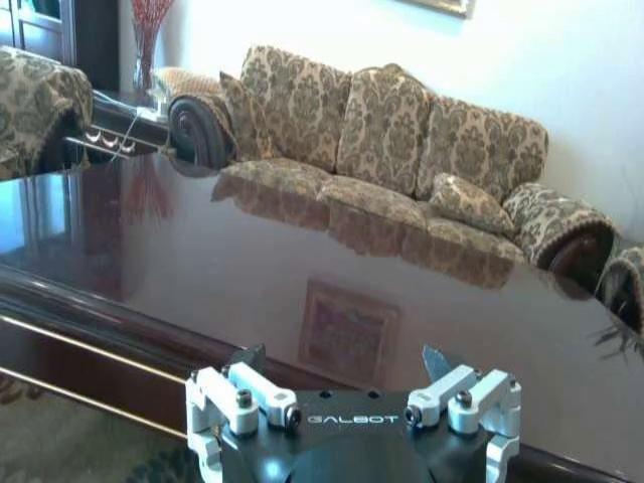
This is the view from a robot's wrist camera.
### Point to a sofa, then give the depth in centimetres. Not visible? Then just say 'None'.
(382, 130), 216.4cm

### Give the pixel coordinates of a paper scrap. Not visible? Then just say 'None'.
None

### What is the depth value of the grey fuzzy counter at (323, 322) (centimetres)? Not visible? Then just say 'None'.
None

